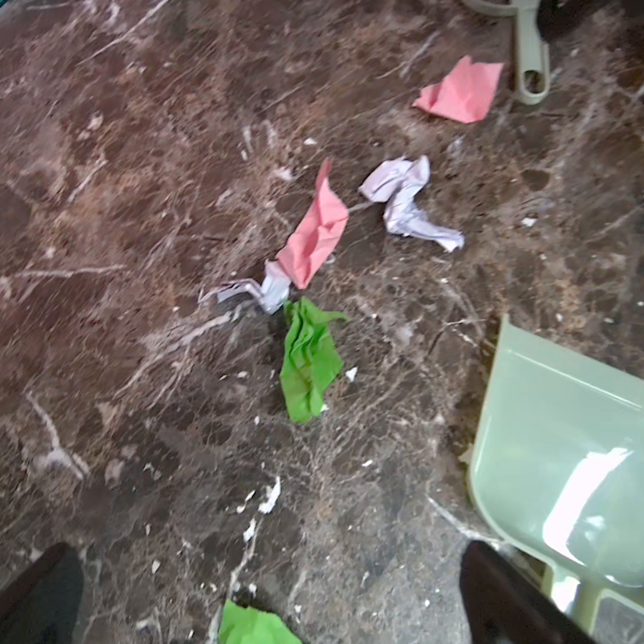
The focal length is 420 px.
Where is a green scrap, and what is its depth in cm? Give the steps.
Position in the image: (313, 363)
Endpoints: (307, 421), (316, 306)
Span in the image = sqrt((316 - 307)^2 + (421 - 306)^2) = 115 px
True span ≈ 6.8 cm
Distance from the camera = focal length * true span / span in the image = 420 * 6.8 / 115 = 24.8 cm
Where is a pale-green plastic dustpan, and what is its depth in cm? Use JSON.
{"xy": [606, 478], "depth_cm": 23.3}
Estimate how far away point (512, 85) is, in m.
0.303
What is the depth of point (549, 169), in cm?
28.3
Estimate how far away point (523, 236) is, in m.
0.274
